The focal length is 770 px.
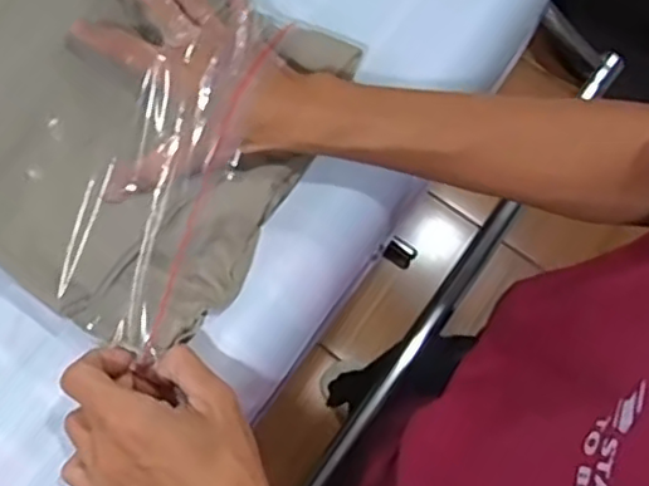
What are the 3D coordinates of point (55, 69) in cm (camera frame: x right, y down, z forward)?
(-19.6, -12.6, 54.1)

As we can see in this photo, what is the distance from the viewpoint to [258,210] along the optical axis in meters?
0.503

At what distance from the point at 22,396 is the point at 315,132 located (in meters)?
0.250

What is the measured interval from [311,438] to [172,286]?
3.298ft

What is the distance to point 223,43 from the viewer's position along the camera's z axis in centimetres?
51.8

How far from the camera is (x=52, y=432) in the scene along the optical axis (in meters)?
0.482

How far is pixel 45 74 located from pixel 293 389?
1010 mm

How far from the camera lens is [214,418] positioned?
44.8 centimetres

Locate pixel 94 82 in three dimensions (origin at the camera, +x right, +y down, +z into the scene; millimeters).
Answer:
(-166, -116, 539)

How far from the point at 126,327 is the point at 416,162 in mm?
208

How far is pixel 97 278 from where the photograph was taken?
49.8 centimetres

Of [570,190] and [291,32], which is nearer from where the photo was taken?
[570,190]

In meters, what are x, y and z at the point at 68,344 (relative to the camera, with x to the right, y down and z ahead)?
(-0.168, 0.066, 0.502)

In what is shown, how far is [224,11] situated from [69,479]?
323 mm

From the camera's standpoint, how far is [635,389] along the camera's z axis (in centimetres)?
29.4

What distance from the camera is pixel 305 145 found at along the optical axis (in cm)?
49.1

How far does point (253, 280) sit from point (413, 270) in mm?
1038

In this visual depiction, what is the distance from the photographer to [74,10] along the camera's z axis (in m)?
0.548

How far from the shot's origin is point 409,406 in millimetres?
623
